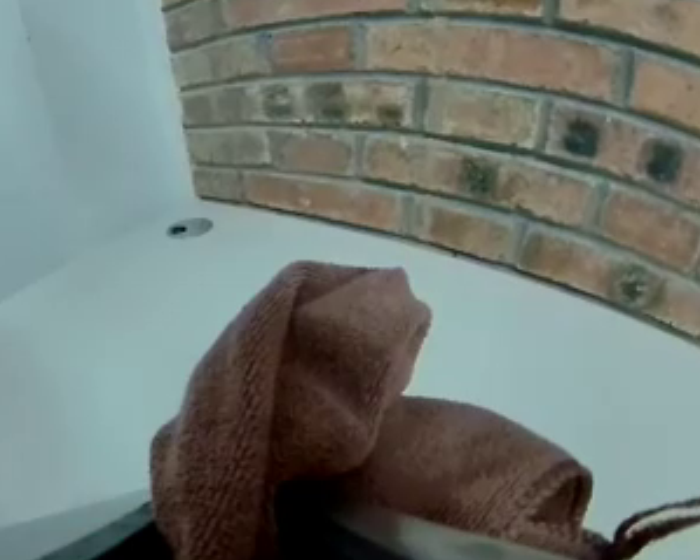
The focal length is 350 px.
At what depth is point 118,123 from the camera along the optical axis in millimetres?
412

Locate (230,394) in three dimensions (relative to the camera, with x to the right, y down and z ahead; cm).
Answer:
(-2.8, 2.8, 7.9)

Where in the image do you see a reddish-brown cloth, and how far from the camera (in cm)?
(289, 436), 8.1 cm

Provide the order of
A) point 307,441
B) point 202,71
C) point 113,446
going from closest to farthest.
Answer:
point 307,441 < point 113,446 < point 202,71

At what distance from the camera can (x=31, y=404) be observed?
190 mm

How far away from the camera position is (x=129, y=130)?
0.431m

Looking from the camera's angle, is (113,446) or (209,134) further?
(209,134)

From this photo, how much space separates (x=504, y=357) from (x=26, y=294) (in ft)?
1.685

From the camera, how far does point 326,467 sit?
86 mm

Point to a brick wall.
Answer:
[572,10]

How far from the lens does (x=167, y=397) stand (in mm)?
222

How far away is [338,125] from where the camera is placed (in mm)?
412

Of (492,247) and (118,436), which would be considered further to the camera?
(492,247)

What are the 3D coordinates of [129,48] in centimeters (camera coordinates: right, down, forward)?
(-28.0, -34.4, 39.5)

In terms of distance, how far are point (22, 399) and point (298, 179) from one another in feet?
1.338

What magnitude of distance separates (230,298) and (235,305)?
0.014 meters

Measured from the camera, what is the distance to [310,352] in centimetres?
9.5

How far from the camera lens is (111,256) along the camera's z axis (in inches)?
15.38

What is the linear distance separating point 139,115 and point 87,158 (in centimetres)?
10.5
